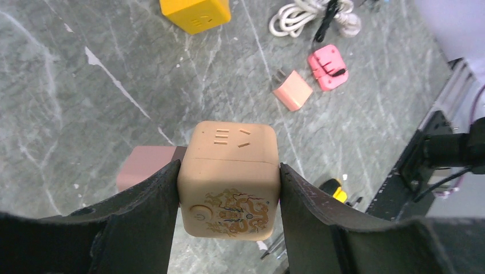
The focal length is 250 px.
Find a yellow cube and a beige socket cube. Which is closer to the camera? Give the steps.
Yellow cube: pixel (197, 15), depth ≈ 26.9 cm
Beige socket cube: pixel (227, 184), depth ≈ 12.5 cm
Comparison: 12.5 < 26.9
Closer: beige socket cube
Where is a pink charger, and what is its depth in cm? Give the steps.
Pixel: (325, 61)
Edges: (319, 49), (337, 86)
Span in the image = √((337 - 319)² + (86 - 49)²) = 41 px
Physical span ≈ 6.5 cm
Depth = focal length × physical span / span in the image = 250 × 6.5 / 41 = 39.6 cm
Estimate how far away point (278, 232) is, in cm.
34.0
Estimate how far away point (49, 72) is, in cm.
24.8
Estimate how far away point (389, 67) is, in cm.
47.9
